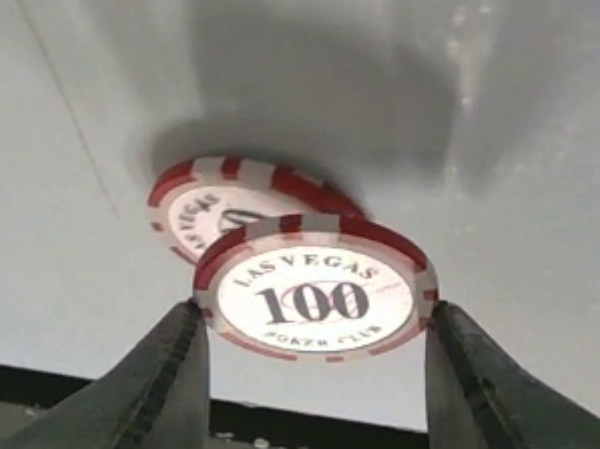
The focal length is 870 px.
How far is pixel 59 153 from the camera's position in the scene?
0.164 m

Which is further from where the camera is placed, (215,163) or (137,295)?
(137,295)

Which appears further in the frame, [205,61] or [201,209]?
[201,209]

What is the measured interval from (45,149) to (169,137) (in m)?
0.028

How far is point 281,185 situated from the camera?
0.147 m

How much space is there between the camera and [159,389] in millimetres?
101

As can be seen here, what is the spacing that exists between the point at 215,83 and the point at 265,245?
0.028 m

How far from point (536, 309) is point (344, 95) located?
6.8cm

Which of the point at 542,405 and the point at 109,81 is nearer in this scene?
the point at 542,405

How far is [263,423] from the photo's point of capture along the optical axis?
265mm

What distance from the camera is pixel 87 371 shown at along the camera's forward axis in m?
0.261

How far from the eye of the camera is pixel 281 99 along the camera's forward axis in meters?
0.136

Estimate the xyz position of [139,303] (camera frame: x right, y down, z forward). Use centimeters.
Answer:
(-3.9, 1.9, 21.2)

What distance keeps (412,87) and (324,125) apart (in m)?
0.018

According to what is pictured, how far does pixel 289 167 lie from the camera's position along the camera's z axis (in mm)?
150

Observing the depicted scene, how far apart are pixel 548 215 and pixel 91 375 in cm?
16.5

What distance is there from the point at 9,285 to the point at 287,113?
4.44 inches

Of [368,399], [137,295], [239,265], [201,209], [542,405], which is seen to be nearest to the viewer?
[542,405]

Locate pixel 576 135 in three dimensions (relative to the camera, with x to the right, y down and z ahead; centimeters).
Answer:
(4.1, -1.3, 12.8)

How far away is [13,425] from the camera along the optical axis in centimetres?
31.7

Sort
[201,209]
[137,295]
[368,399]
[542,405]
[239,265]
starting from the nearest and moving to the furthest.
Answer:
[542,405] < [239,265] < [201,209] < [137,295] < [368,399]

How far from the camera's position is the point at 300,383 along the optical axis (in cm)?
23.2

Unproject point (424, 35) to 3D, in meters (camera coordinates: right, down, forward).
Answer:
(0.017, -0.026, 0.118)
